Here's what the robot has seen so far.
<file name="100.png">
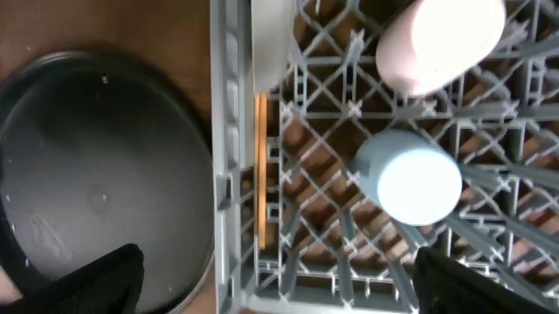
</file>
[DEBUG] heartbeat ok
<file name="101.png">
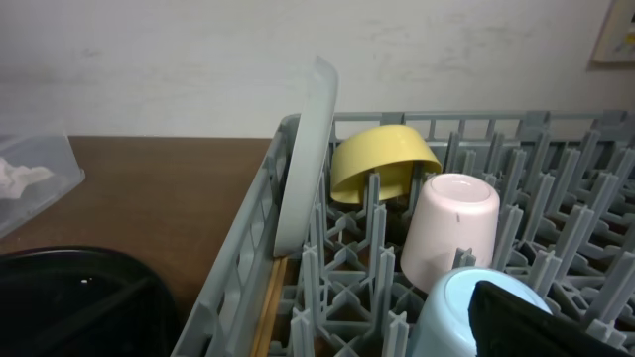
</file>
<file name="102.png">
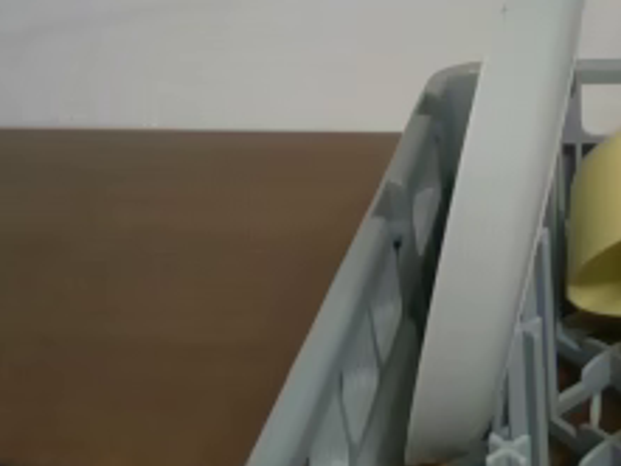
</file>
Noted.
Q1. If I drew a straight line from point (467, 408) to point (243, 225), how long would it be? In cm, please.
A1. roughly 34.8 cm

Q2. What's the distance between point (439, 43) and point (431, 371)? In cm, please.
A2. Close to 42.9 cm.

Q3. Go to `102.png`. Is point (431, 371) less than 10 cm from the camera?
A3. nope

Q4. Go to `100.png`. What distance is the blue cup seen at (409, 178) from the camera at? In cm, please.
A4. Around 20.1 cm.

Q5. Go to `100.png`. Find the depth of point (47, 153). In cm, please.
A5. It's about 37.7 cm away.

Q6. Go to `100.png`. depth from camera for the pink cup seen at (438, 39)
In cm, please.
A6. Estimated at 18.7 cm.

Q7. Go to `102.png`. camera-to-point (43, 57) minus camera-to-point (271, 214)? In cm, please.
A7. 14.0 cm behind.

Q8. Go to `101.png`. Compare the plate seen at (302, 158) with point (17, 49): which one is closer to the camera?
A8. The plate seen at (302, 158).

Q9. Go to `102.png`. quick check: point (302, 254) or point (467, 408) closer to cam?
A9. Point (467, 408) sits closer.

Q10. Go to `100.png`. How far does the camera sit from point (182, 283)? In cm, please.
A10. Around 35.8 cm.

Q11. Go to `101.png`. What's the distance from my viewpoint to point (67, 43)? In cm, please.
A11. Maybe 60.2 cm.

